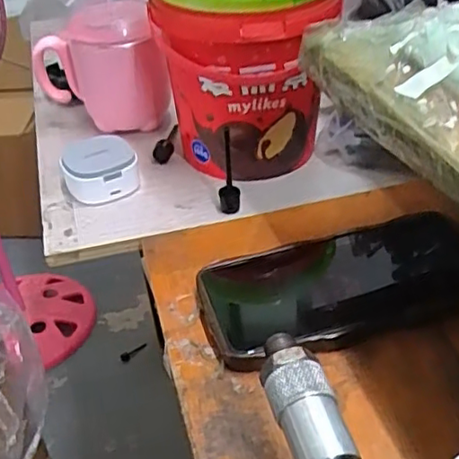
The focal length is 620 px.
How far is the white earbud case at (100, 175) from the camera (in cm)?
47.0
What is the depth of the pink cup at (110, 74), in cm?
52.7
